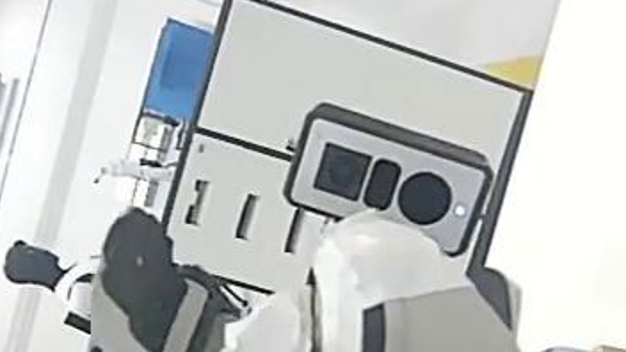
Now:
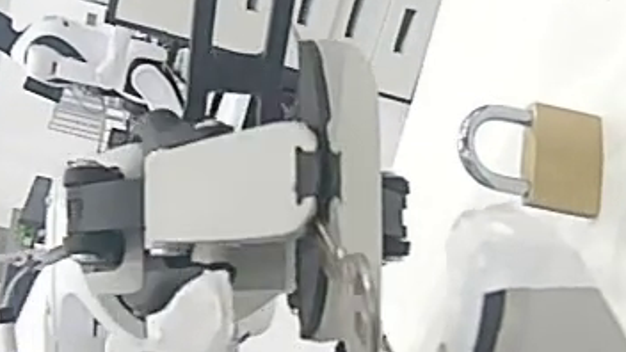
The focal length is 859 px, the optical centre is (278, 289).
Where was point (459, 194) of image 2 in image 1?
out of view
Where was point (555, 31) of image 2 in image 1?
[607, 275]
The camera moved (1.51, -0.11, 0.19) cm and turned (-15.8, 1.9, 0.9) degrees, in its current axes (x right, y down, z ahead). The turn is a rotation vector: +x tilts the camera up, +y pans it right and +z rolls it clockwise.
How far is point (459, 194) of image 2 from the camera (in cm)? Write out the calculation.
In image 1: out of view, so can't triangulate
Estimated depth ≈ 47.0 cm
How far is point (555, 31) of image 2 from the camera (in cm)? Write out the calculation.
In image 1: (607, 275)
Lens distortion: small
Without the rotation = (607, 275) rotated by (15.8, -1.9, -0.9) degrees = (586, 27)
Parallax in x = 586 − 555 = 31 px
Pixels from centre = 586 − 278 = 308 px
Depth = (focal length × move right − pixels from centre × move ahead) / parallax = (859 × 1.51 − 308 × 0.19) / 31 = (1297.09 − 58.52) / 31 = 1238.57 / 31 = 40.0 cm
